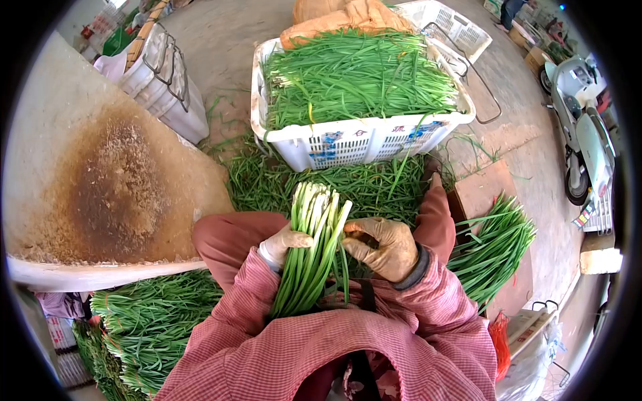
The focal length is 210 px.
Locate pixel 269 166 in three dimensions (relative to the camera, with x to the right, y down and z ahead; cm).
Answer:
(-19.5, -15.3, 85.1)

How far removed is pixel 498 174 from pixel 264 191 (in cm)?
90.3

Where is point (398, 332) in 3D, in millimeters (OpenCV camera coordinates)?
(113, 177, 220)

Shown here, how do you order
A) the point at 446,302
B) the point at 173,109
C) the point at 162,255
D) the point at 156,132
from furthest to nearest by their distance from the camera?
the point at 173,109 > the point at 156,132 > the point at 162,255 > the point at 446,302

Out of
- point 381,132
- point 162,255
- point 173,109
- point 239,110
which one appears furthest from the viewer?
point 239,110

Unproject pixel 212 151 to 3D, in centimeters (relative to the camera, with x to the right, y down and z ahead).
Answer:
(-50.3, -25.2, 89.5)

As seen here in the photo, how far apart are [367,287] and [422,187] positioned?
513 mm

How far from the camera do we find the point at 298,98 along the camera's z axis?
590mm

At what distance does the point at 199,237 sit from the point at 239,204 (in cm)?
40.3

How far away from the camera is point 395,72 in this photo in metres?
0.496

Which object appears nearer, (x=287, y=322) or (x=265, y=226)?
(x=287, y=322)

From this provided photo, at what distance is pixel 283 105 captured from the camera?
582 millimetres

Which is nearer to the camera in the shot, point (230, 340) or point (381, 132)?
point (230, 340)

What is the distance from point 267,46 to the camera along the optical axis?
575 mm

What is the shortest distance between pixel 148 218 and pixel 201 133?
724 millimetres

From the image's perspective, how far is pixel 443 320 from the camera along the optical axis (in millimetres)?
220

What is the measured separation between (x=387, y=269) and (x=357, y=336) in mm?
92

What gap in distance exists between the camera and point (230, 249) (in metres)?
0.400

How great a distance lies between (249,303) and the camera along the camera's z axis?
0.993 ft

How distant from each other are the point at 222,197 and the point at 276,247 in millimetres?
479

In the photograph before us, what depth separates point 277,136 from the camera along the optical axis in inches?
18.72

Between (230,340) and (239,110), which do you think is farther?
(239,110)

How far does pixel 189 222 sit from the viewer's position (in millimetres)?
432
